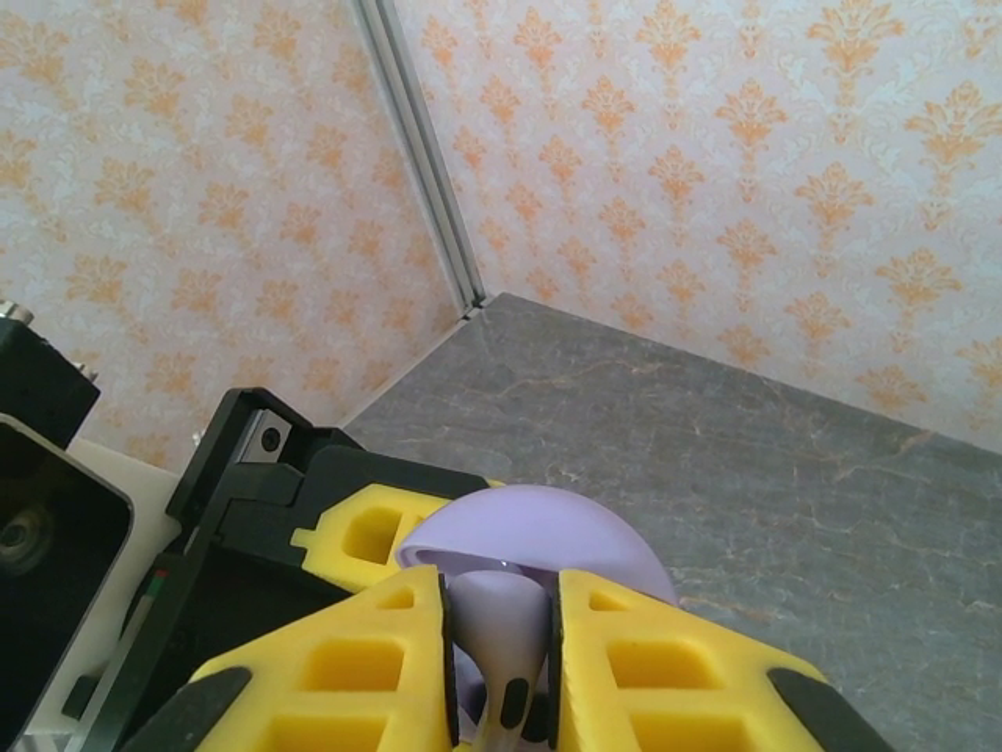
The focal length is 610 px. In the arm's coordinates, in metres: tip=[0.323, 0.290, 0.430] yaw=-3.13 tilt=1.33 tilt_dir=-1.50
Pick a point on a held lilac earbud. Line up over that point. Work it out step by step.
Held lilac earbud: pixel (504, 619)
Going straight down, the gripper lands at: (509, 601)
Error right in the image ≈ 0.000 m
Error up in the image ≈ -0.004 m
Image right, in the arm's axes = (cos(yaw), sin(yaw)) = (cos(-3.13), sin(-3.13)) = (-1.000, -0.012)
Image up, in the arm's axes = (-sin(yaw), cos(yaw)) = (0.012, -1.000)
Move = error right · image right + error up · image up = 0.000 · (-1.000, -0.012) + (-0.004) · (0.012, -1.000) = (0.000, 0.004) m
Goal = tip + move = (0.323, 0.290) + (0.000, 0.004) = (0.323, 0.294) m
Length of the move = √(0.000² + 0.004²) = 0.004 m
Lined up before moving (within 0.02 m)? 0.004 < 0.02, so yes
